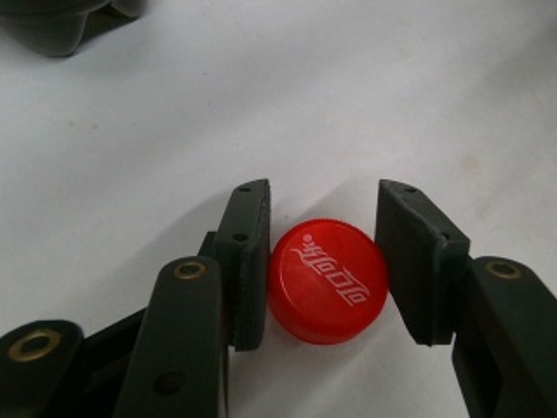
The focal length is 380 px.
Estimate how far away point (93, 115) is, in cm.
10.9
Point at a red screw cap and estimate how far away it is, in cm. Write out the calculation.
Pixel: (328, 281)
Opposite edges: (328, 218), (328, 343)
Apparent size = 343 − 218 = 125 px
Physical size ≈ 2.9 cm
Distance = focal length × physical size ÷ apparent size = 380 × 2.9 ÷ 125 = 8.8 cm
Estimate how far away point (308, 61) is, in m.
0.131
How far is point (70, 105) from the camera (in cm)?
10.9
